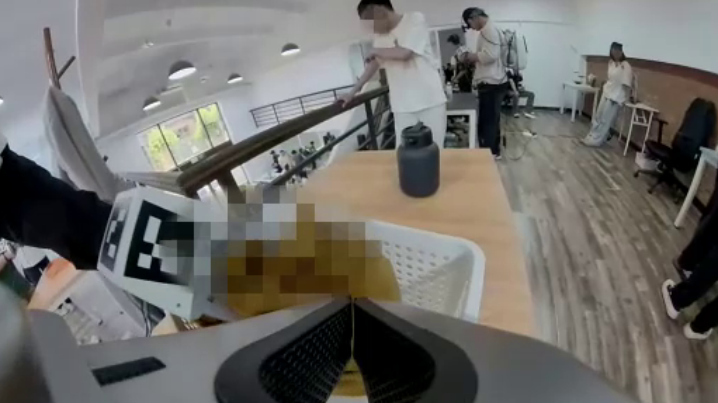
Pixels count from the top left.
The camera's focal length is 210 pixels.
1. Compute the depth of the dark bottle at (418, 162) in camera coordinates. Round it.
60 centimeters
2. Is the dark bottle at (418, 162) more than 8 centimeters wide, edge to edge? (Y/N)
Y
